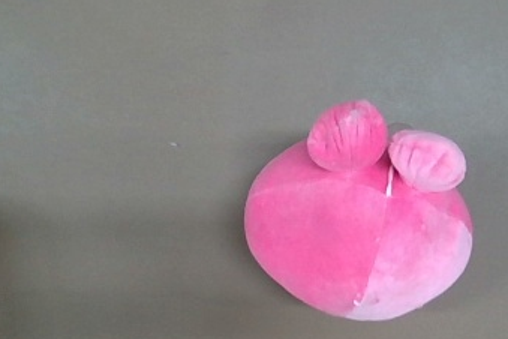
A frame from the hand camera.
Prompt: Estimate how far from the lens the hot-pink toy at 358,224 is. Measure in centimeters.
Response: roughly 41.8 centimeters

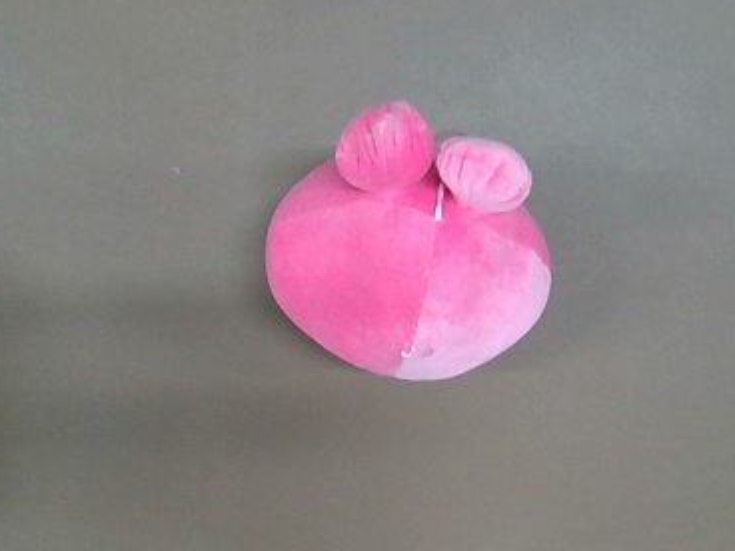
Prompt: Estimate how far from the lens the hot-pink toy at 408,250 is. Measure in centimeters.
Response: roughly 44.9 centimeters

